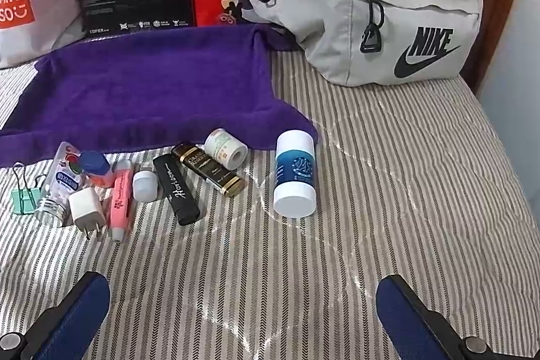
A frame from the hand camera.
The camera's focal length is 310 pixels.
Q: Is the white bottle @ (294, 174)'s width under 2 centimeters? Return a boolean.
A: false
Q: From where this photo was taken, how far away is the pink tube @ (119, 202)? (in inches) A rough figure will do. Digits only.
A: 11
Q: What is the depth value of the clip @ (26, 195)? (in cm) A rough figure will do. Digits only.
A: 27
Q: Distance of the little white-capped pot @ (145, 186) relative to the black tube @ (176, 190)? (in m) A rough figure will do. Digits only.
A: 0.03
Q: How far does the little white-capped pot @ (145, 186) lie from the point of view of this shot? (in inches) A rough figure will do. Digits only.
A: 11
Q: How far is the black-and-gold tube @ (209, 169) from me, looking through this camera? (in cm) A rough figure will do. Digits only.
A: 29
